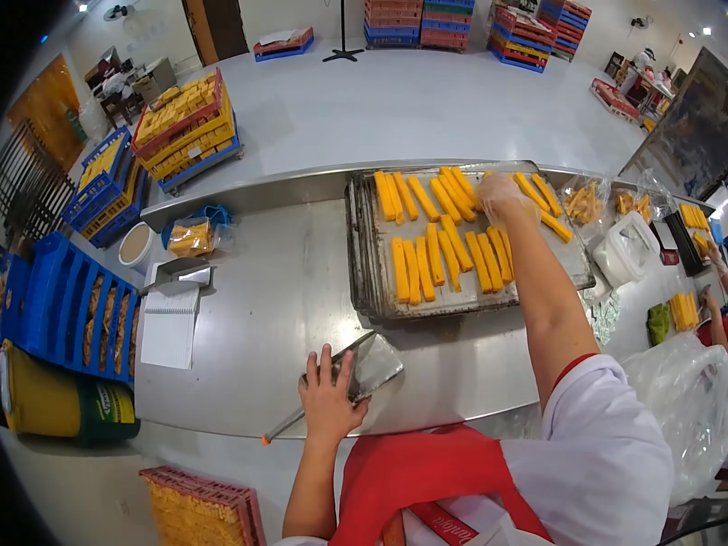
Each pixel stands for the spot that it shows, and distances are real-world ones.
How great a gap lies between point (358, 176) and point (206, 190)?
1860 mm

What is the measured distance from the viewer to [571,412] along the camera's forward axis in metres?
0.18

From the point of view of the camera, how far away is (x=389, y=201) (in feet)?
1.84

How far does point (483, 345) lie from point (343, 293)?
0.33 metres

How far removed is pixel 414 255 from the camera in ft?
1.64

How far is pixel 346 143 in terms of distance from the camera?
2119mm

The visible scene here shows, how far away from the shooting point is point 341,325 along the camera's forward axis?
0.60 metres

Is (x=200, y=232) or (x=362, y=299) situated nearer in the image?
(x=362, y=299)

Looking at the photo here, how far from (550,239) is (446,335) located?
32.0cm

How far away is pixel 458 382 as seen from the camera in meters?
0.55

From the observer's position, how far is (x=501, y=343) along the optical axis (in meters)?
0.55

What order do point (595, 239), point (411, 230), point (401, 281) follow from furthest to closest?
point (595, 239)
point (411, 230)
point (401, 281)

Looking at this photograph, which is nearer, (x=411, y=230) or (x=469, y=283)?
(x=469, y=283)

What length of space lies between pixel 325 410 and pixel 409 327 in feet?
0.84

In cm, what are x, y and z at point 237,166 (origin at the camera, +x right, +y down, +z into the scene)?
(-103.8, -85.1, 196.9)

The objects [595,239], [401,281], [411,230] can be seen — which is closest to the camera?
[401,281]

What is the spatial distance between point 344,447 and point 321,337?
1.582 feet

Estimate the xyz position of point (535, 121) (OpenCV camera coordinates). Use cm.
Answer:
(164.6, -154.3, 209.7)

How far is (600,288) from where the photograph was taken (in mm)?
589

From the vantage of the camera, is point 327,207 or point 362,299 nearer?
point 362,299

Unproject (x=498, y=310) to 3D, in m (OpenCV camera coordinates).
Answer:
(0.298, 0.084, 0.568)

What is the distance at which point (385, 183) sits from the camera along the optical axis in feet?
1.90

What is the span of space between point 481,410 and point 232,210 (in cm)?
82.7
